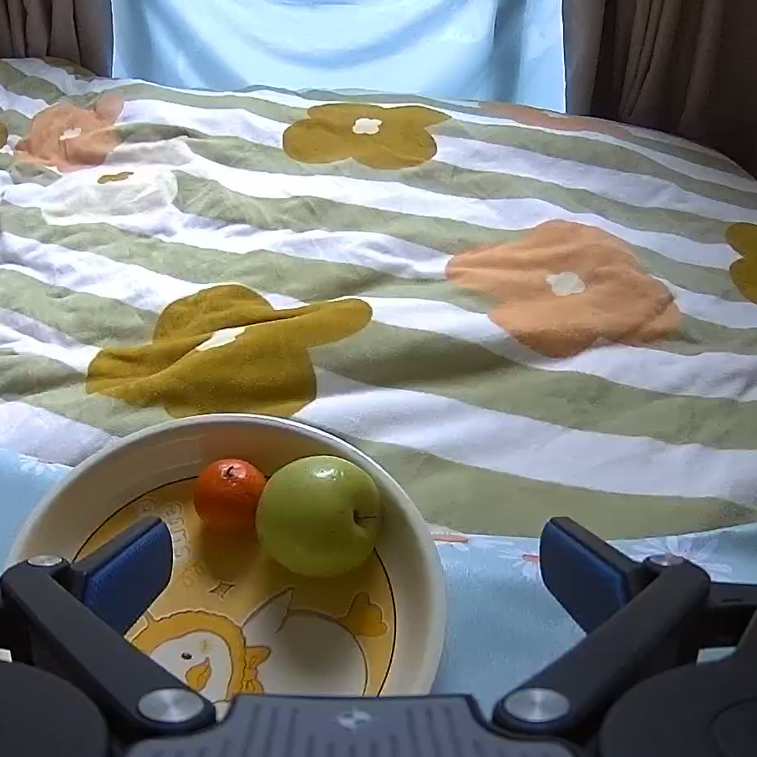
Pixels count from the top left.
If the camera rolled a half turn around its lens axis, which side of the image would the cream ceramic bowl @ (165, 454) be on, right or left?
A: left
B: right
B
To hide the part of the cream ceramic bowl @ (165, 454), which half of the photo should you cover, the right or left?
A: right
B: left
B
